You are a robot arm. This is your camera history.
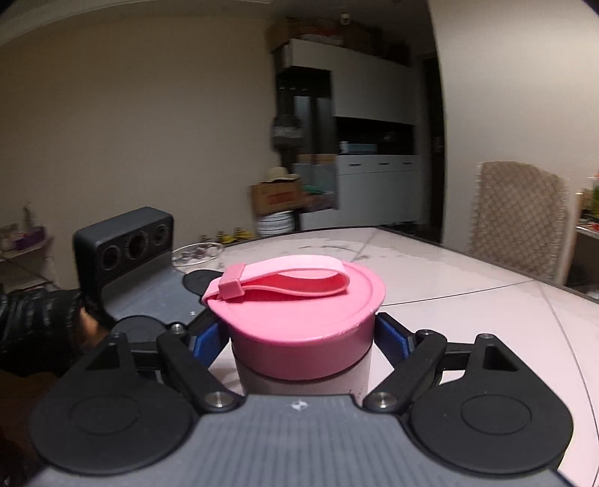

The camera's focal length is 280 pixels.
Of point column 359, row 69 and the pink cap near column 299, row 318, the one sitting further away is point column 359, row 69.
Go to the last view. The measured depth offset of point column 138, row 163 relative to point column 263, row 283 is 1.7 m.
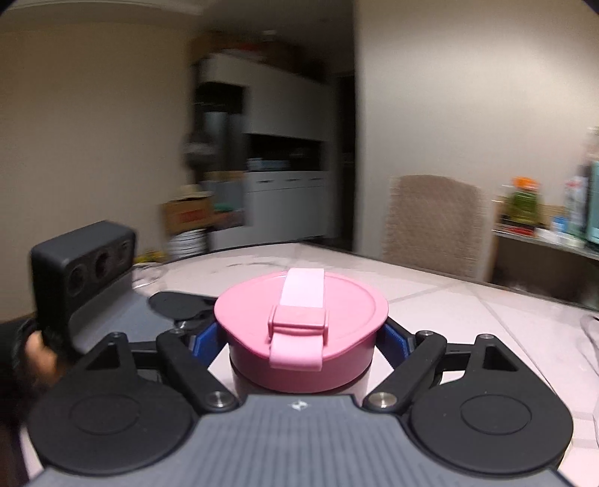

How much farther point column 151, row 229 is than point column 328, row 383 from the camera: 2.0 m.
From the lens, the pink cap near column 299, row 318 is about 0.1 m away.
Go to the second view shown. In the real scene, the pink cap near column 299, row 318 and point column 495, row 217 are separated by 0.9 m, point to point.
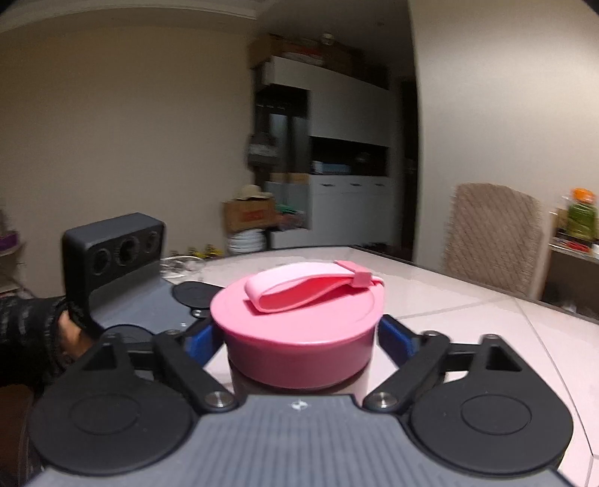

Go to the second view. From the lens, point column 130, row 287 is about 0.2 m away.
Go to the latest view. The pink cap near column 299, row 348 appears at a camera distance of 0.1 m.
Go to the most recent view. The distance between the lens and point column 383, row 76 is 2.7 m.
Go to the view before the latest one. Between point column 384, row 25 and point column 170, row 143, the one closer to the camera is point column 384, row 25.
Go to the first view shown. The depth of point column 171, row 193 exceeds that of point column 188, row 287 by 1.9 m.
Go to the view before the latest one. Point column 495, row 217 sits 0.7 m from the camera.
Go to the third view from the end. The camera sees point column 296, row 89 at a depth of 2.3 m.
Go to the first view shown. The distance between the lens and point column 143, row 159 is 1.9 m.
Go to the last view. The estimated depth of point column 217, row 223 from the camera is 2.4 m.
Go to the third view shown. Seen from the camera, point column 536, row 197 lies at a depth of 0.9 m.
